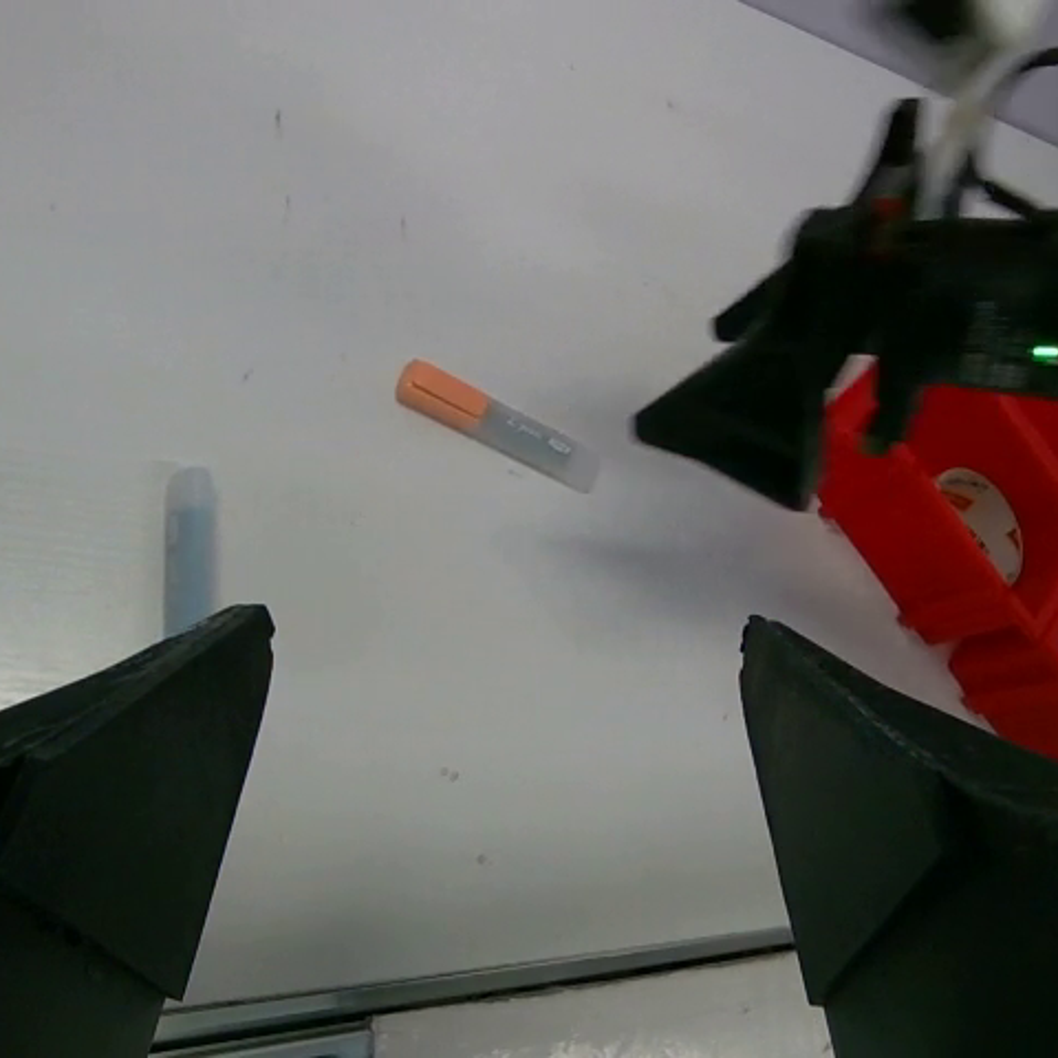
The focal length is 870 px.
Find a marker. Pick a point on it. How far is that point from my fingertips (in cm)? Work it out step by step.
Where the fingertips would meet: pixel (500, 633), depth ≈ 14.9 cm
Marker: pixel (492, 424), depth ≈ 45.5 cm
Forward = object depth − fingertip depth = 45.5 − 14.9 = 30.6 cm
Right of the fingertips ≈ -1.7 cm
Down from the fingertips ≈ -7.6 cm
Straight-line distance = √(forward² + right² + down²) = √(30.6² + (-1.7)² + (-7.6)²) = 31.6 cm
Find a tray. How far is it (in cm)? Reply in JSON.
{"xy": [889, 497], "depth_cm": 51.6}
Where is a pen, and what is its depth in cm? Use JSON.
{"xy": [188, 547], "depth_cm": 37.2}
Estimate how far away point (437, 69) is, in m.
0.533
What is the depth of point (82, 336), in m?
0.385
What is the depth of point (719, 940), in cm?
43.3
